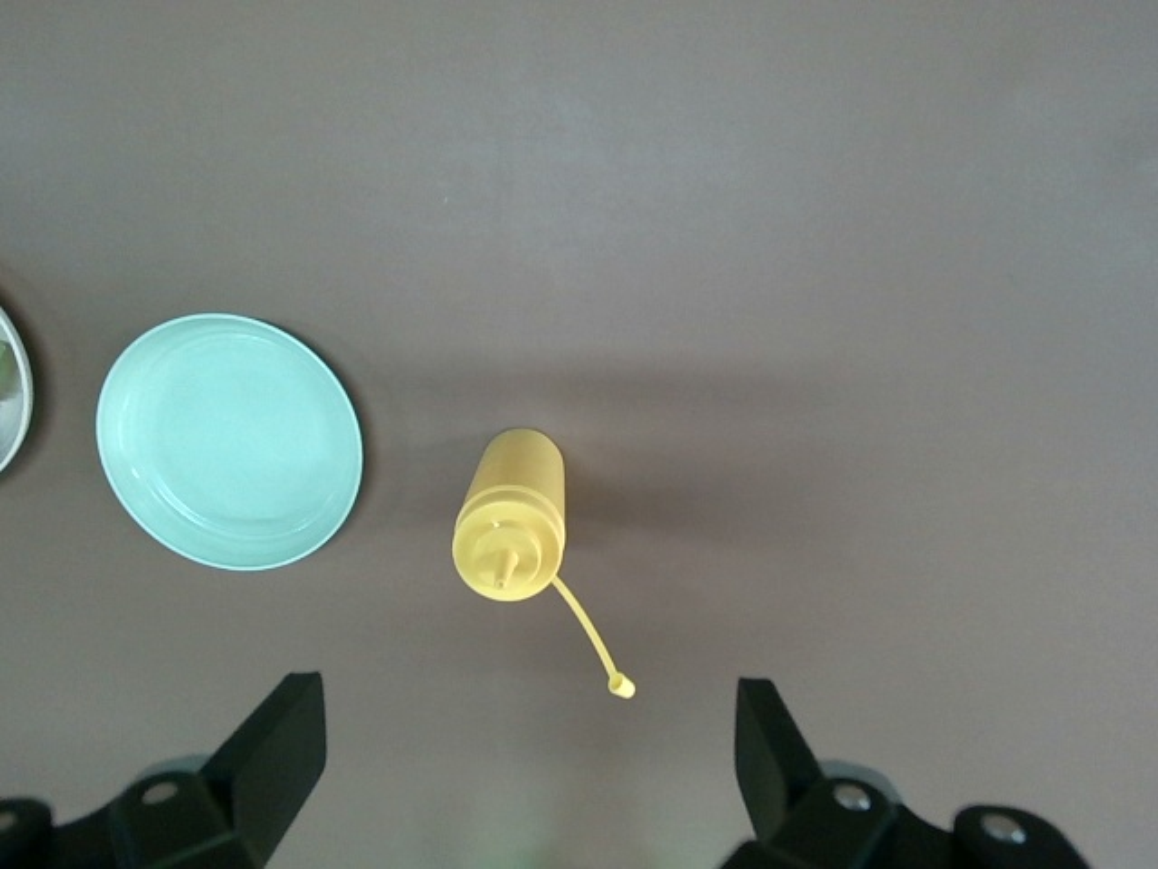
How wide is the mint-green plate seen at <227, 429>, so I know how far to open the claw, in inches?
7.8
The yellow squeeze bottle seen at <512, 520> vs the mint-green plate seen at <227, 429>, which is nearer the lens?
yellow squeeze bottle
